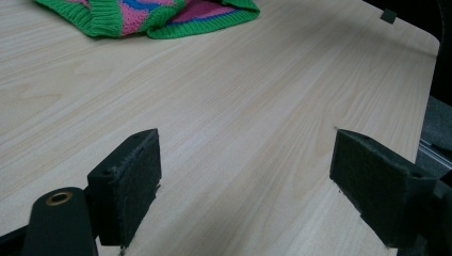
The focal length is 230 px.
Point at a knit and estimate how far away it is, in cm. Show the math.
Location: (166, 18)
Endpoints: (67, 19), (252, 19)
Size in pixels = 252 - 67 = 185 px
True size: about 18.8 cm
Distance from the camera = focal length * true size / size in pixels = 230 * 18.8 / 185 = 23.4 cm
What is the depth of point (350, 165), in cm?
8.4
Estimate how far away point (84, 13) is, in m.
0.205
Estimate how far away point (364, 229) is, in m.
0.149
